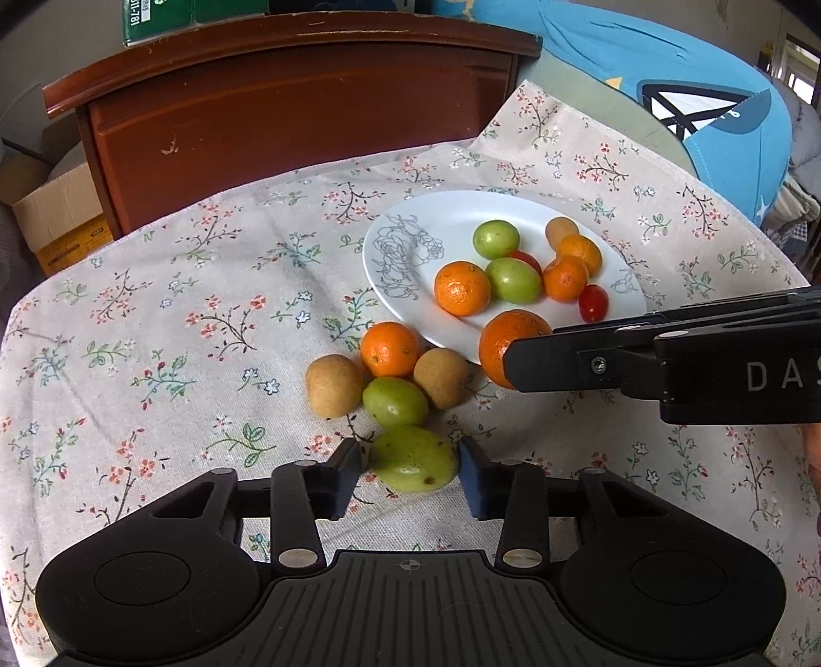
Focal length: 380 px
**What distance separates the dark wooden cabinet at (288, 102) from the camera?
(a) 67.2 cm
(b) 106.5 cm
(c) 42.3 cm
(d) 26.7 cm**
d

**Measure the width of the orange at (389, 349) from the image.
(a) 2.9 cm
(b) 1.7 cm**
a

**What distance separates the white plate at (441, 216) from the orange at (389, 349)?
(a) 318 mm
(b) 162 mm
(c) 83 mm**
b

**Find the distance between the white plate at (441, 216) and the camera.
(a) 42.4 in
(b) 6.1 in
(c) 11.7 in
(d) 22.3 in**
c

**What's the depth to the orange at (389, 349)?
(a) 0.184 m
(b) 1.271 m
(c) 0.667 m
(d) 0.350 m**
a

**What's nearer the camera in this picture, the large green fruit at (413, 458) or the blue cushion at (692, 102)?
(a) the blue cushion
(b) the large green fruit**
b

